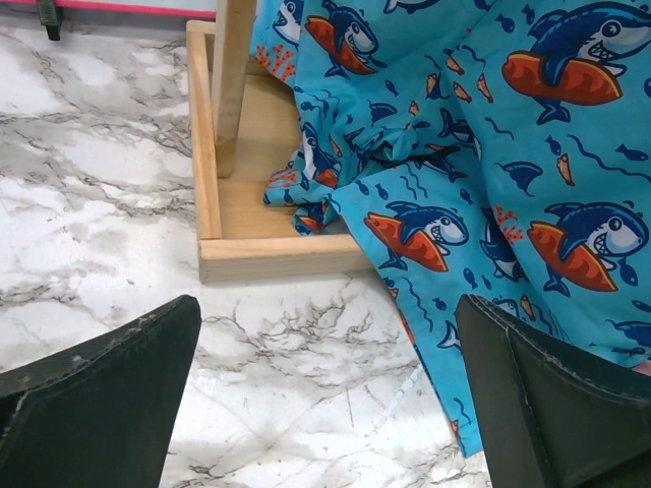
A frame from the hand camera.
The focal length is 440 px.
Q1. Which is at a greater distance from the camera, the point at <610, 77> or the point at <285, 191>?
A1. the point at <285, 191>

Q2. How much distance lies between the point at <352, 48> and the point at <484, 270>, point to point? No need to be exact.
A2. 23 centimetres

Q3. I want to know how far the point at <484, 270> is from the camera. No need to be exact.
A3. 37 centimetres

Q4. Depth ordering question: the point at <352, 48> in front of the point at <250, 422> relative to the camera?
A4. nope

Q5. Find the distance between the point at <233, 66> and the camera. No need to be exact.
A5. 29 centimetres

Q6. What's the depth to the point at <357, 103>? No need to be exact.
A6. 42 centimetres

